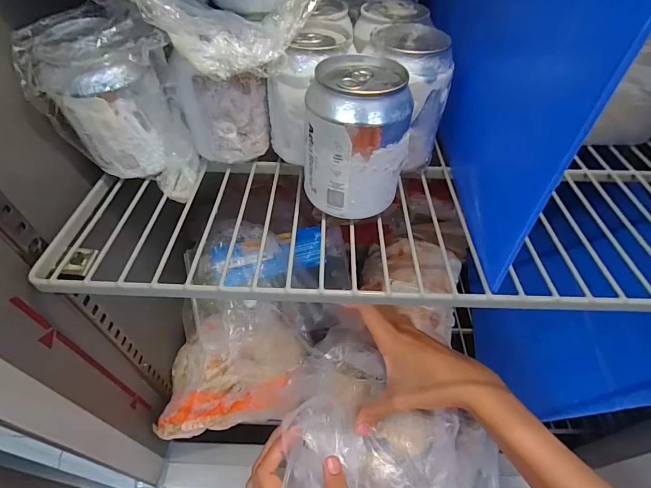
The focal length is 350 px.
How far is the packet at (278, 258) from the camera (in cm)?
44.3
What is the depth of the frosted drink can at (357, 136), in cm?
22.5
